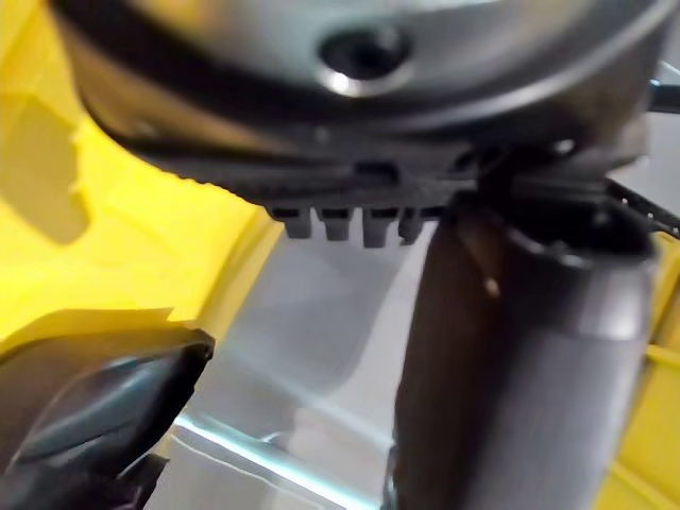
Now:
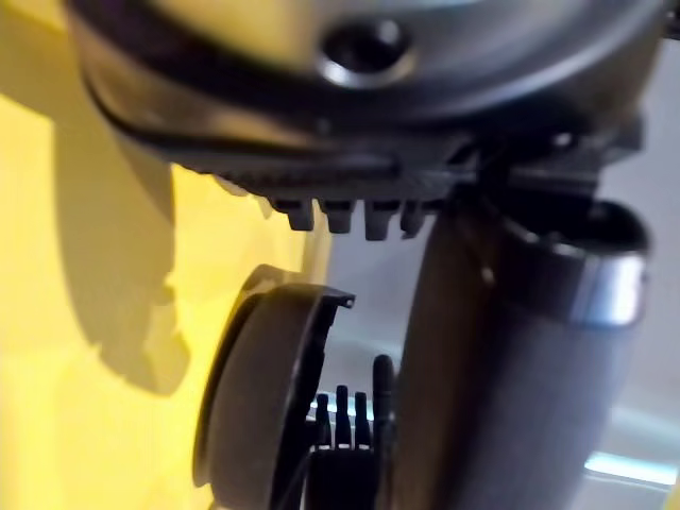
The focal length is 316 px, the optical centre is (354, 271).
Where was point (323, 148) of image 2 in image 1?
on the gripper
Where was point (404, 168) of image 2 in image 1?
on the gripper
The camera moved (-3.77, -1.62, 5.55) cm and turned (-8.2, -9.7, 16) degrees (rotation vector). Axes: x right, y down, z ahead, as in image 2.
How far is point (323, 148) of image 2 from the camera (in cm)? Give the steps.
In image 1: it moves with the camera, so can't triangulate
Depth by eye ≈ 5.0 cm
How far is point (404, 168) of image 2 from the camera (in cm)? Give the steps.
In image 1: it moves with the camera, so can't triangulate
Depth by eye ≈ 5.5 cm
